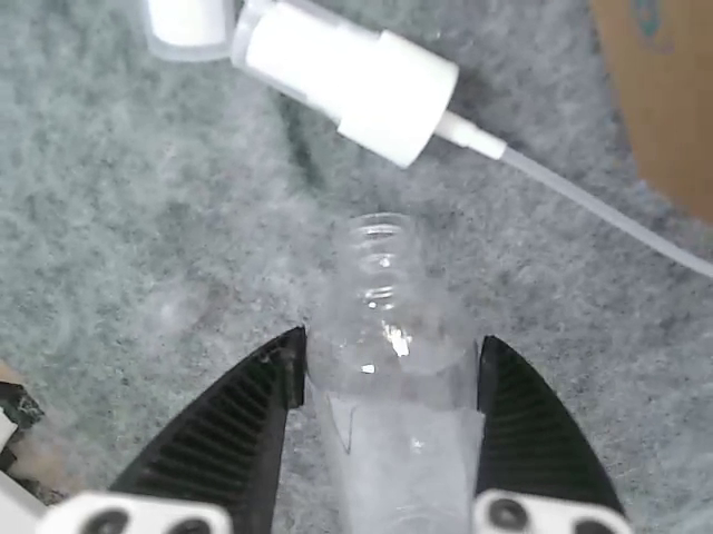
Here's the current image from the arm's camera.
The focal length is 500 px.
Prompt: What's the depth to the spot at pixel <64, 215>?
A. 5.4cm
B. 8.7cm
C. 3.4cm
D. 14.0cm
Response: D

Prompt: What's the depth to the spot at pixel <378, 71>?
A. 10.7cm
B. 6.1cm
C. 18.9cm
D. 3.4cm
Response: A

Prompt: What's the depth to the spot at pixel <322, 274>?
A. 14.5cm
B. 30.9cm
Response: A

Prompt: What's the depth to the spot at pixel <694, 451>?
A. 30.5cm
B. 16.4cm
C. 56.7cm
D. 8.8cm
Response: B

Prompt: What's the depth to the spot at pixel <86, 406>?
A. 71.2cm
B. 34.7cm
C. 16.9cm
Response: C

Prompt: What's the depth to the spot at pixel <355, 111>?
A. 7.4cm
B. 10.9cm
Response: B

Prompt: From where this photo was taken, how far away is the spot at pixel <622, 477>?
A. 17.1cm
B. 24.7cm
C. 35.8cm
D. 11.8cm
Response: A

